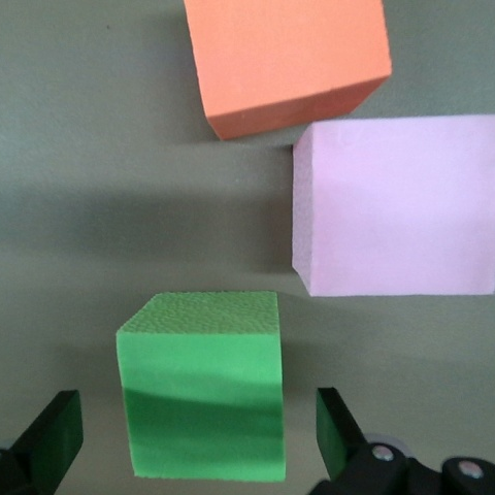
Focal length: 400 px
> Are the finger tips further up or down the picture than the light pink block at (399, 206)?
down
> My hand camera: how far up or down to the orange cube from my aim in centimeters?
up: 12.5
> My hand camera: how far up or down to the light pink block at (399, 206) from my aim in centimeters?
up: 7.7
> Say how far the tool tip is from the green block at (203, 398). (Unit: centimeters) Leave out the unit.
2.6
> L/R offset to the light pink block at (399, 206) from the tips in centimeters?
right: 6.8
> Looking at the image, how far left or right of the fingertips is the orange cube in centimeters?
right: 3.0
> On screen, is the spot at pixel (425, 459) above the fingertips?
no
